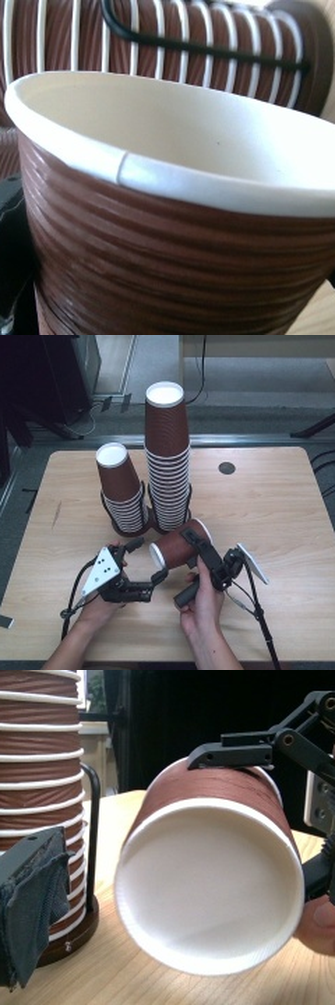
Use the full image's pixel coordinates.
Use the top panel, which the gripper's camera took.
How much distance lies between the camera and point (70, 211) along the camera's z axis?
49 millimetres

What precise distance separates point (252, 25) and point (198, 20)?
0.03 m

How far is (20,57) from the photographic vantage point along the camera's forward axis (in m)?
0.14

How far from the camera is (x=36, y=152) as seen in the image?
0.05m

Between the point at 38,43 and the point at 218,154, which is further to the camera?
the point at 38,43

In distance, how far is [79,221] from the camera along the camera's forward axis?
4.9cm

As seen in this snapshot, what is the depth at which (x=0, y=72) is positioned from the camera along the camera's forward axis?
142 millimetres

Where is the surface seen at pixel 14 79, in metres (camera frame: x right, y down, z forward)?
(-0.077, -0.044, 0.146)

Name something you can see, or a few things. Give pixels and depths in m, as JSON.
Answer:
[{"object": "cup", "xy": [186, 231], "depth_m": 0.044}]

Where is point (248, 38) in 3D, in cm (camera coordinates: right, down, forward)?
(4.5, -7.1, 17.0)

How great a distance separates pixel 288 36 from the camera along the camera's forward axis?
179 mm

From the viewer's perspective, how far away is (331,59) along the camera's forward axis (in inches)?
6.80

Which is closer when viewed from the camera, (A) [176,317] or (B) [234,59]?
(A) [176,317]

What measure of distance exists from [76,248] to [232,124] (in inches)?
2.94

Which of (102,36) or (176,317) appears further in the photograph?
(102,36)

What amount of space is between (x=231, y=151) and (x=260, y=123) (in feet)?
0.04

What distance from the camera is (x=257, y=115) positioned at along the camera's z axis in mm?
108

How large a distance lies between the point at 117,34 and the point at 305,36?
0.11m
